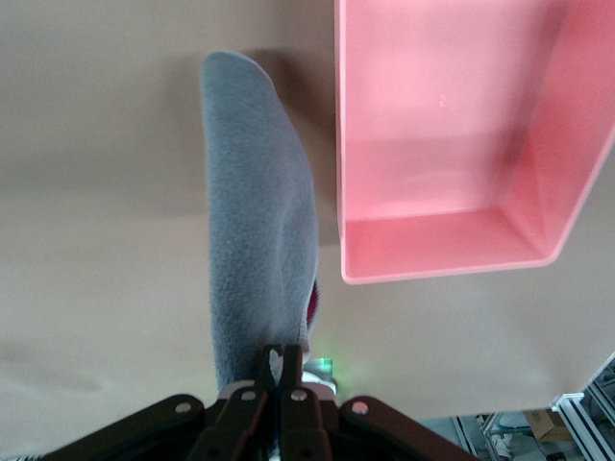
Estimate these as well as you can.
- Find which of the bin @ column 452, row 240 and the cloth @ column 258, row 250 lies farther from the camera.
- the bin
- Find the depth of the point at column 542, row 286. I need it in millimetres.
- about 591 millimeters
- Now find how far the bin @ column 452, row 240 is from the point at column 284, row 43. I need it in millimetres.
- about 285 millimeters
